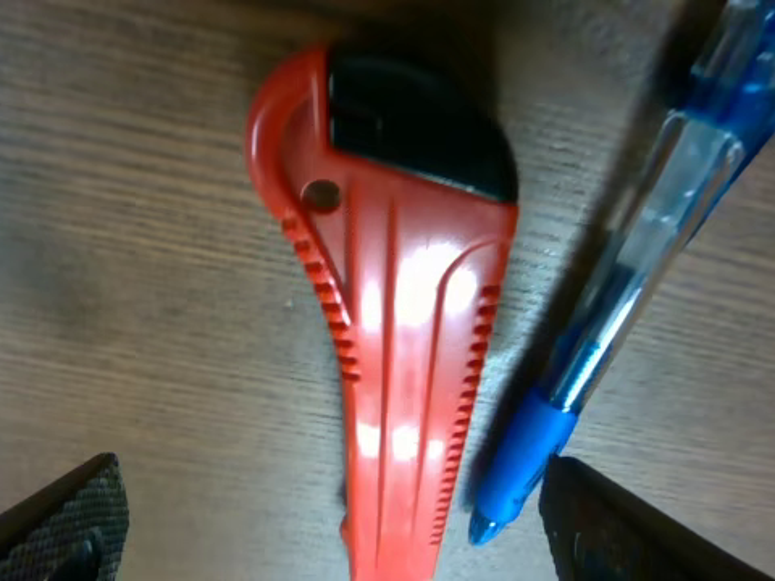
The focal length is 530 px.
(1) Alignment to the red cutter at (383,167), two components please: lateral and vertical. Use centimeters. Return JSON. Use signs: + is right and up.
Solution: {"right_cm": 0.6, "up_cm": 5.7}
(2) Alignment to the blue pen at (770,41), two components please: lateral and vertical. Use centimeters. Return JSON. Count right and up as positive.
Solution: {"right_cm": 5.5, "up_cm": 7.2}
